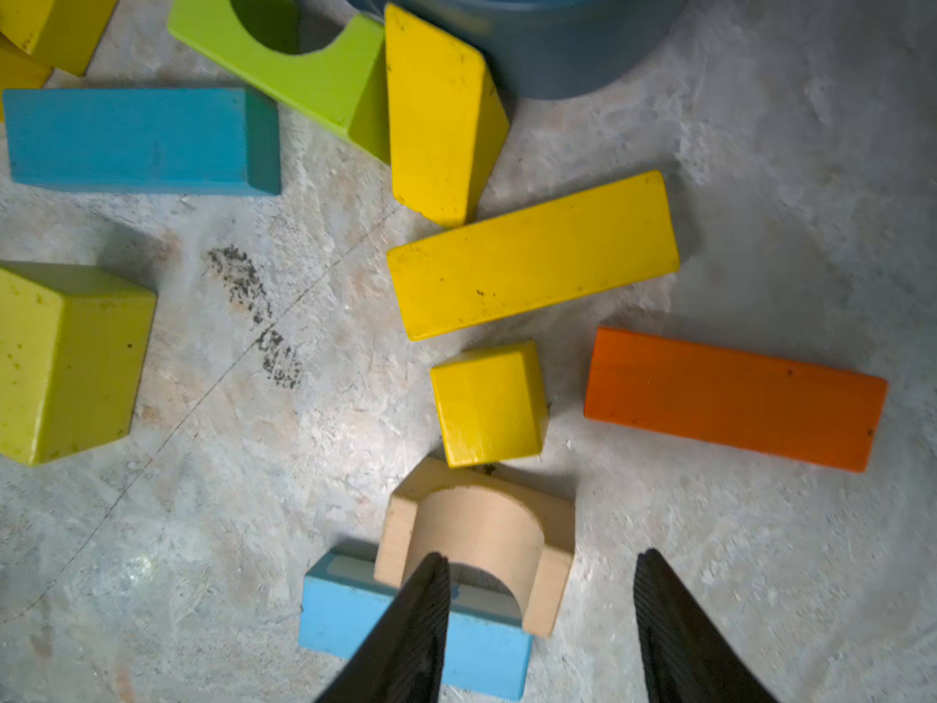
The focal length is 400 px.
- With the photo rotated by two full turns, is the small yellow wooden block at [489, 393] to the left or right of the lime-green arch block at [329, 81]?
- Right.
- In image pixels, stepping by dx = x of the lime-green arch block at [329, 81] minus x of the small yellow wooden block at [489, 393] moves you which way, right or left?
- Left.
